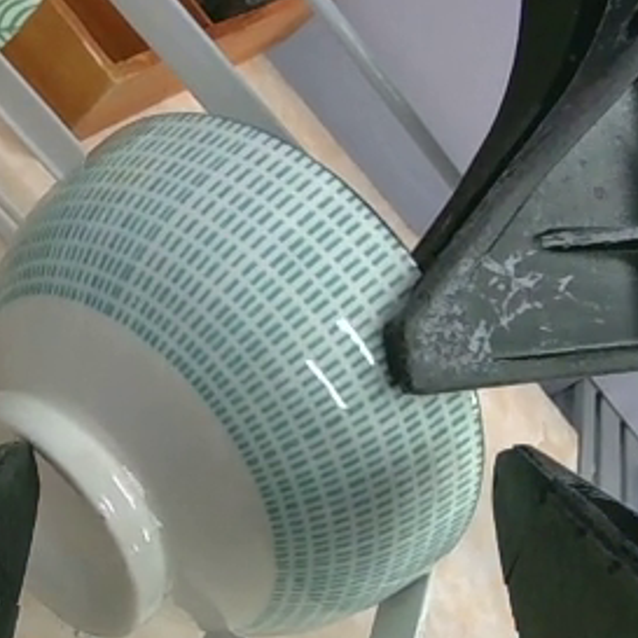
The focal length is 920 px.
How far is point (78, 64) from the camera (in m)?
0.32
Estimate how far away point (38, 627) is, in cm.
25.1
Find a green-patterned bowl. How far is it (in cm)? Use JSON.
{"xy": [248, 398], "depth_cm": 14.4}
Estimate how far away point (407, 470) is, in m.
0.15
